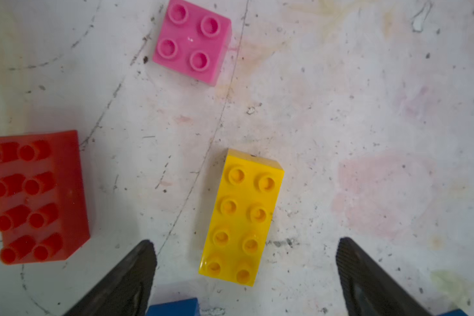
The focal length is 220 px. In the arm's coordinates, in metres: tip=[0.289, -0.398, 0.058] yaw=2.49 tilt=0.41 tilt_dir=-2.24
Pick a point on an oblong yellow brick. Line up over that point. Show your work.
Oblong yellow brick: pixel (242, 215)
Where the gripper would land: (246, 225)
Gap right in the image: about -0.002 m
Gap up in the image: about 0.006 m
Image right, in the arm's axes = (cos(yaw), sin(yaw)) = (cos(2.49), sin(2.49)) = (-0.795, 0.606)
Image up, in the arm's axes = (-sin(yaw), cos(yaw)) = (-0.606, -0.795)
Move = gap right * image right + gap up * image up = -0.002 * (-0.795, 0.606) + 0.006 * (-0.606, -0.795) = (-0.002, -0.006) m
Target = tip + move = (0.289, -0.398) + (-0.002, -0.006) = (0.287, -0.404) m
Distance to move = sqrt((-0.002)^2 + (-0.006)^2) = 0.006 m
Lined up before moving (within 0.02 m)? 0.006 < 0.02, so yes
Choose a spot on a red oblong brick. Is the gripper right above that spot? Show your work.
Red oblong brick: pixel (38, 195)
Where the gripper would land: (246, 225)
Gap right in the image: about -0.104 m
Gap up in the image: about 0.019 m
Image right, in the arm's axes = (cos(yaw), sin(yaw)) = (cos(2.49), sin(2.49)) = (-0.795, 0.606)
Image up, in the arm's axes = (-sin(yaw), cos(yaw)) = (-0.606, -0.795)
Move = gap right * image right + gap up * image up = -0.104 * (-0.795, 0.606) + 0.019 * (-0.606, -0.795) = (0.071, -0.078) m
Target = tip + move = (0.289, -0.398) + (0.071, -0.078) = (0.360, -0.476) m
Distance to move = sqrt(0.071^2 + (-0.078)^2) = 0.105 m
Lined up (within 0.02 m)? 0.105 >= 0.02, so no
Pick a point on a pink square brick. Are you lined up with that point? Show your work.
Pink square brick: pixel (192, 40)
Where the gripper would land: (246, 225)
Gap right in the image: about -0.026 m
Gap up in the image: about 0.091 m
Image right, in the arm's axes = (cos(yaw), sin(yaw)) = (cos(2.49), sin(2.49)) = (-0.795, 0.606)
Image up, in the arm's axes = (-sin(yaw), cos(yaw)) = (-0.606, -0.795)
Move = gap right * image right + gap up * image up = -0.026 * (-0.795, 0.606) + 0.091 * (-0.606, -0.795) = (-0.034, -0.088) m
Target = tip + move = (0.289, -0.398) + (-0.034, -0.088) = (0.255, -0.486) m
Distance to move = sqrt((-0.034)^2 + (-0.088)^2) = 0.094 m
Lined up (within 0.02 m)? 0.094 >= 0.02, so no
